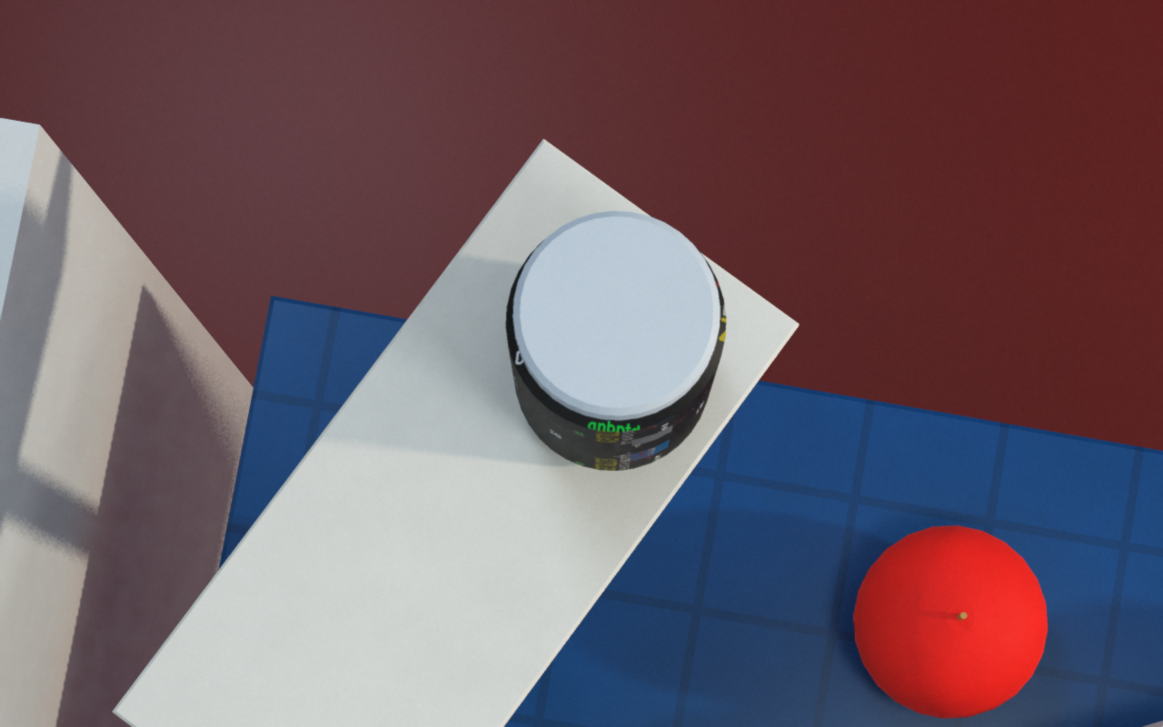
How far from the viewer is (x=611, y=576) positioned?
1.03 metres

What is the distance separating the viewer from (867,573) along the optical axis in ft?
4.08

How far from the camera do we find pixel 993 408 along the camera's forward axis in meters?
1.96

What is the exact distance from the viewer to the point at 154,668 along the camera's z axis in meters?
1.03

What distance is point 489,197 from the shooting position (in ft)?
6.49

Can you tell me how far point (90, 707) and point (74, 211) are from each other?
0.31 meters

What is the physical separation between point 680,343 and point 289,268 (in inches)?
42.96

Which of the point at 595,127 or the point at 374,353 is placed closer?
the point at 374,353

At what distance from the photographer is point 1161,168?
1.98 metres

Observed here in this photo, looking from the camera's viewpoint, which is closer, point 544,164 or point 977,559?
point 544,164

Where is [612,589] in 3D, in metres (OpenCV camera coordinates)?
(0.013, 0.091, 1.278)

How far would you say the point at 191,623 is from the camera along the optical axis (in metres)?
1.03

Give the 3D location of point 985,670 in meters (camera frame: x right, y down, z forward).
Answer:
(0.154, 0.117, 1.210)

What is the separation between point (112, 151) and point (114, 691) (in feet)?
2.03

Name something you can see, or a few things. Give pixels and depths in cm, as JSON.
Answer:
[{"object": "jar", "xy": [614, 339], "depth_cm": 90.2}]

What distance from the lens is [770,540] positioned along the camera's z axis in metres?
1.28

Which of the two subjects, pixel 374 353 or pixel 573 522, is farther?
pixel 374 353

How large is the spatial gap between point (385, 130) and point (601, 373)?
3.609ft
